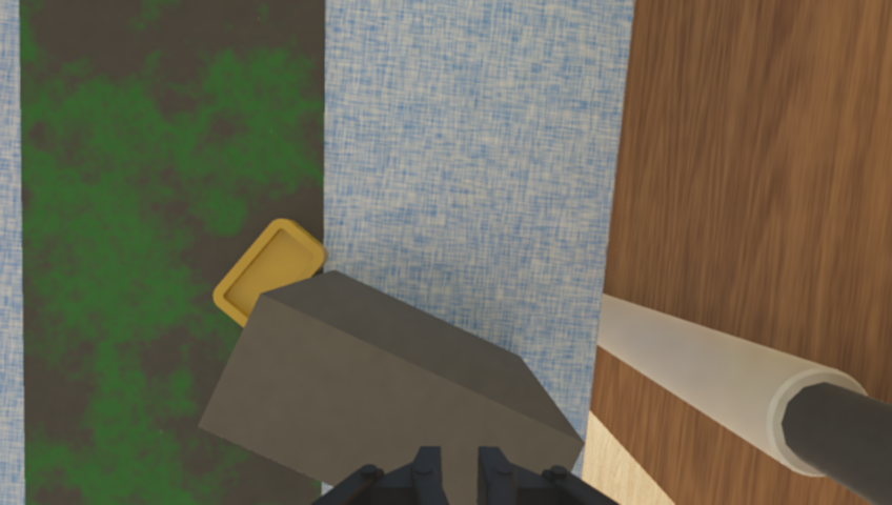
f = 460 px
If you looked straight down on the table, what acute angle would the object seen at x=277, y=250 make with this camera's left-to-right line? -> Approximately 50 degrees.
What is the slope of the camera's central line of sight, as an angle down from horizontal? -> Approximately 88 degrees.
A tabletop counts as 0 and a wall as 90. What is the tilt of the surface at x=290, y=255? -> Approximately 0 degrees.
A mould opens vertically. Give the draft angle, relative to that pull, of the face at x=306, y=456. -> Approximately 90 degrees.
